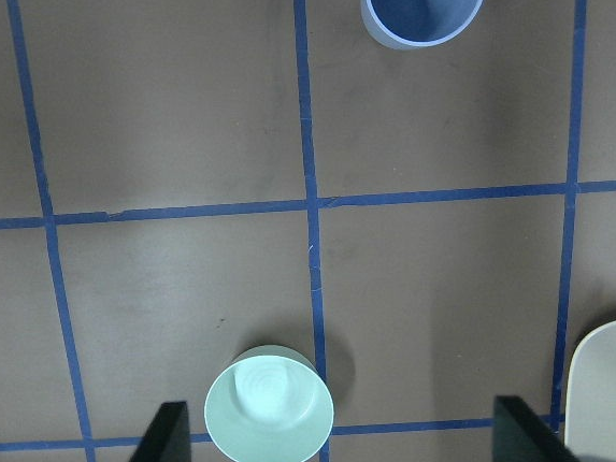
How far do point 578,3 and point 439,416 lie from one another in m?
0.40

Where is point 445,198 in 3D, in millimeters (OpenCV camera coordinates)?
(126, -30, 461)

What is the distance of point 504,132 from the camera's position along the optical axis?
0.45 meters

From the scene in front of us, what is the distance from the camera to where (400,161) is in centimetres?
45.2

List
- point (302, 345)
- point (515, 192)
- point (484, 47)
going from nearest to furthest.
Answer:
point (484, 47)
point (515, 192)
point (302, 345)

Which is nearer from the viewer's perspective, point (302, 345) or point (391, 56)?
point (391, 56)

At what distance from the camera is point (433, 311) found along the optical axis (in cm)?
48.6

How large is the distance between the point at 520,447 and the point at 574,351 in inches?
16.95

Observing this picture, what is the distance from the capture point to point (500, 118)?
445 millimetres

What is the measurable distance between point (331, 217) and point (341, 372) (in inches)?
6.23

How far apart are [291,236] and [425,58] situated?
7.73 inches

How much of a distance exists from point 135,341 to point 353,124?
29.5cm

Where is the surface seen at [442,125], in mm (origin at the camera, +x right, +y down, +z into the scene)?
(119, -94, 445)

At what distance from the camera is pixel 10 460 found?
52.0cm

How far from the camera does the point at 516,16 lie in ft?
1.39

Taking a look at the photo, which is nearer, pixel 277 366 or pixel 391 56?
pixel 391 56

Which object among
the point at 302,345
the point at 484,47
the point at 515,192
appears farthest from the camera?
the point at 302,345

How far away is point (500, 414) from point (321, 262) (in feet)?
1.10

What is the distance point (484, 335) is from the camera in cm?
49.3

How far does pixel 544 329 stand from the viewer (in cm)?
49.2

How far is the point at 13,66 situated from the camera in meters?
0.43

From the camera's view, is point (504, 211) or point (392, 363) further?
point (392, 363)

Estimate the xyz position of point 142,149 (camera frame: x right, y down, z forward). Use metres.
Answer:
(-0.149, -0.073, 0.447)
